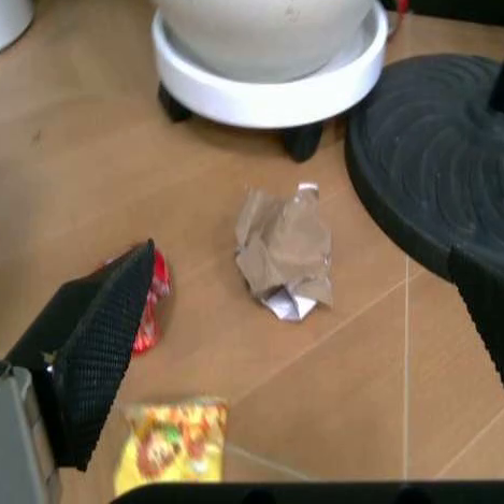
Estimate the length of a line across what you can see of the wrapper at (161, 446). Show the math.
Actual size ≈ 9.3 cm
Edges: (121, 450), (225, 440)
Size in the image = √((225 - 121)² + (450 - 440)²) = 104 px
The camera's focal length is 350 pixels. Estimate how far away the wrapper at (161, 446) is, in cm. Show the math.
Distance = focal length · actual size / size in the image = 350 · 9.3 / 104 = 31.3 cm
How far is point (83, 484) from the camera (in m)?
0.32
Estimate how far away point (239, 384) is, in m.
0.37
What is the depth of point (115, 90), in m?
0.68
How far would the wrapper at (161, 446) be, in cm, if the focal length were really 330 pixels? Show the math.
Distance = focal length · actual size / size in the image = 330 · 9.3 / 104 = 29.5 cm
